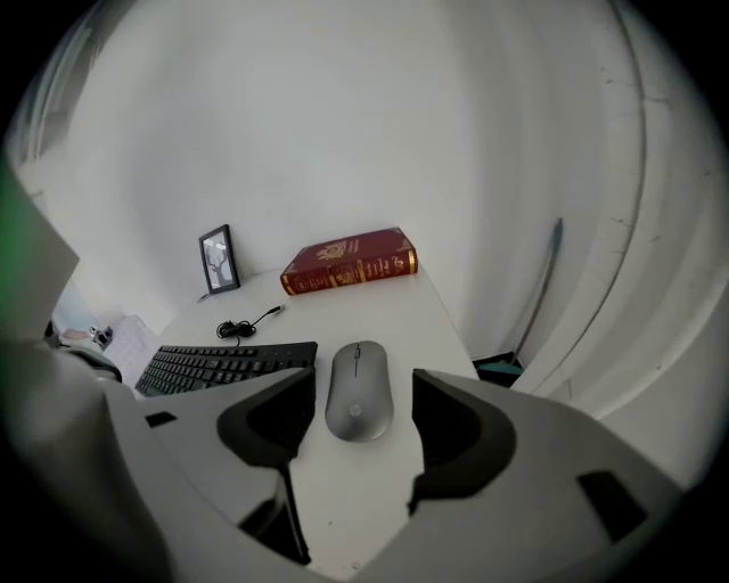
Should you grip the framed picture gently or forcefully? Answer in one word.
Gently
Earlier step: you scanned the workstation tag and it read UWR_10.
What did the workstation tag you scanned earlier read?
UWR_10
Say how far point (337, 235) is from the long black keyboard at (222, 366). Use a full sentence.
The distance separating point (337, 235) and the long black keyboard at (222, 366) is roughly 39.0cm.
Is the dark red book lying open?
No, it's closed.
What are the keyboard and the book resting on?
They are resting on a white desk against a pale wall.
